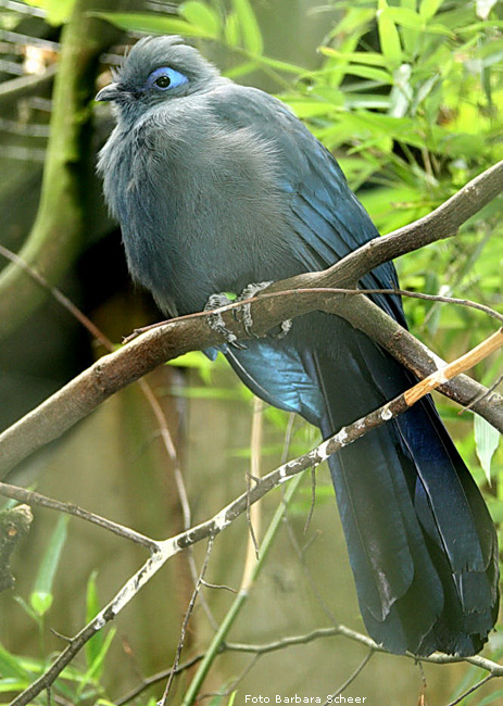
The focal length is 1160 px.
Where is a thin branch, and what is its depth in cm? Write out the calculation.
Location: (187, 621)
Edge pixels: (163, 704), (211, 537)
Span in pixels = √((211 - 163)² + (704 - 537)²) = 174 px
Physical span ≈ 11.3 cm
Distance from the camera = focal length · physical span / span in pixels = 1160 · 11.3 / 174 = 75.3 cm
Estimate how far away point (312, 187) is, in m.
0.88
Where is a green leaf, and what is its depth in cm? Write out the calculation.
Location: (151, 24)
Edge pixels: (89, 13), (211, 37)
Span in pixels = √((211 - 89)² + (37 - 13)²) = 124 px
Physical span ≈ 9.7 cm
Distance from the camera = focal length · physical span / span in pixels = 1160 · 9.7 / 124 = 90.7 cm
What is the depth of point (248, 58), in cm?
92.0
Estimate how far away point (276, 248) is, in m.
0.86
